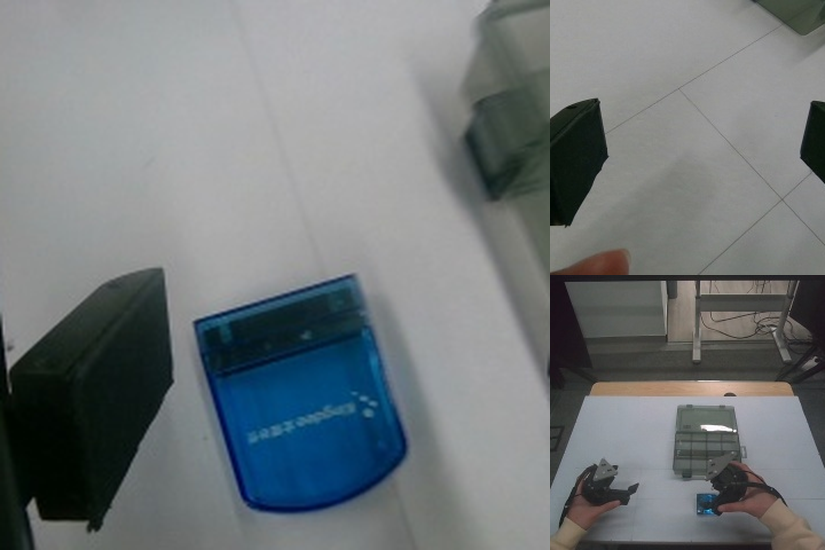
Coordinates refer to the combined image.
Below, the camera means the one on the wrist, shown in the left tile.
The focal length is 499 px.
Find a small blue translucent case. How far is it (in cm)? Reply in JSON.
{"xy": [305, 388], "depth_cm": 14.0}
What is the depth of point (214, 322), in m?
0.145
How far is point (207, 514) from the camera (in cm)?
15.0
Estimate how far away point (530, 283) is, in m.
0.169
